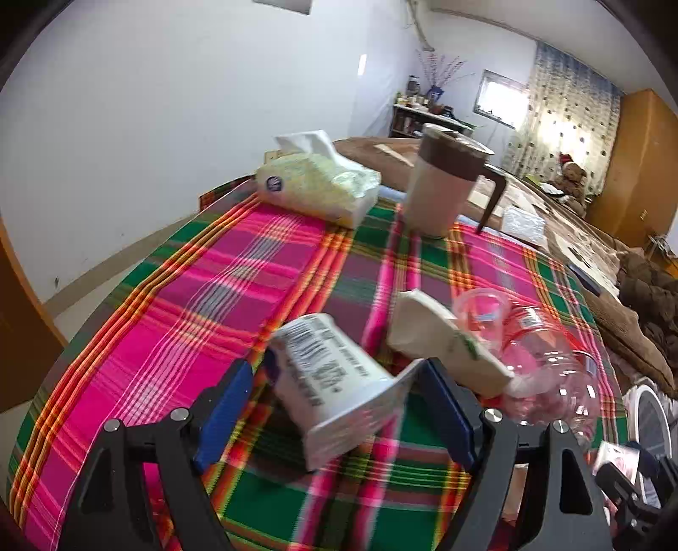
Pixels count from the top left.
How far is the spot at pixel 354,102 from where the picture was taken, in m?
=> 1.506 m.
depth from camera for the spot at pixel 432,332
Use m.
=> 0.145 m.
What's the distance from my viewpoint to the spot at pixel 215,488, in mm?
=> 95 mm.
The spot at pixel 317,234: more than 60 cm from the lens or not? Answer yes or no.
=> No.
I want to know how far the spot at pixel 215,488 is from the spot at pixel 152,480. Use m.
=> 0.037 m.
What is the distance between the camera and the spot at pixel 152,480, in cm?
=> 8.6 cm.
